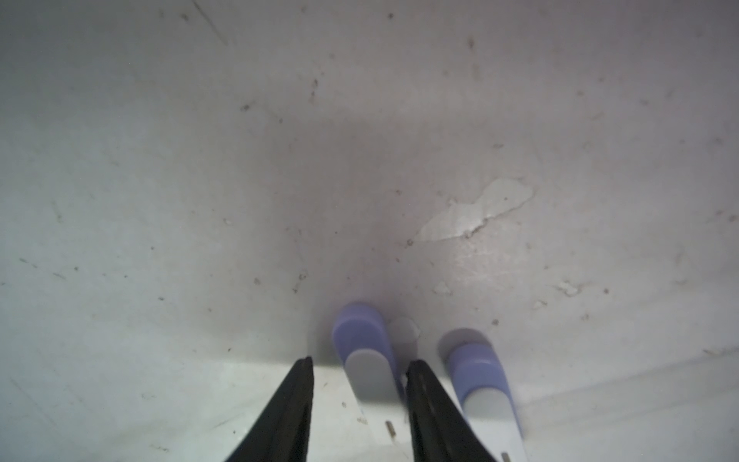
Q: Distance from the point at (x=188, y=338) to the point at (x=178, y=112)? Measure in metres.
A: 0.08 m.
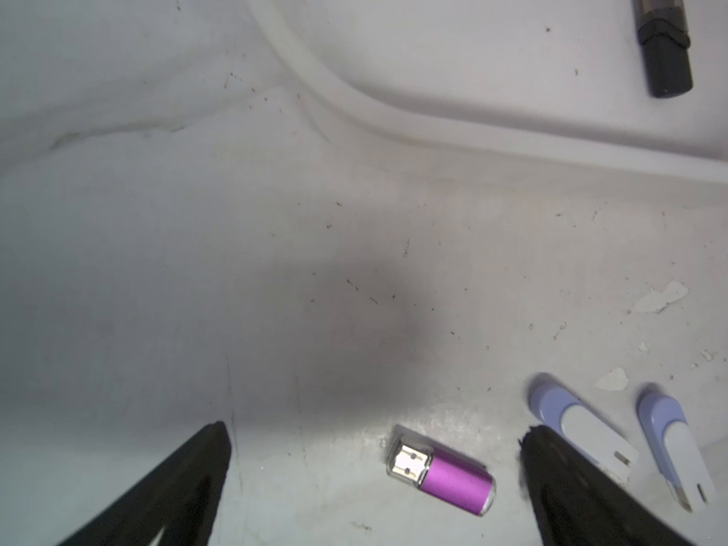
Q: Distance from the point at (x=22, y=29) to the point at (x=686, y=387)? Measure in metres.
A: 0.33 m.
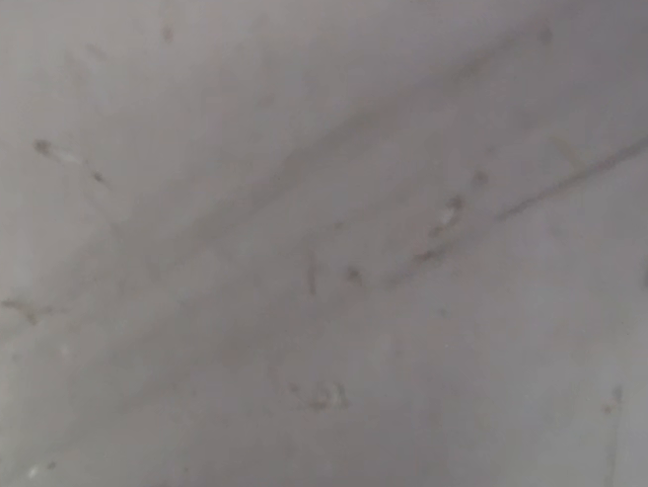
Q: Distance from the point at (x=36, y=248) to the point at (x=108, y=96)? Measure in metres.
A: 0.02 m.
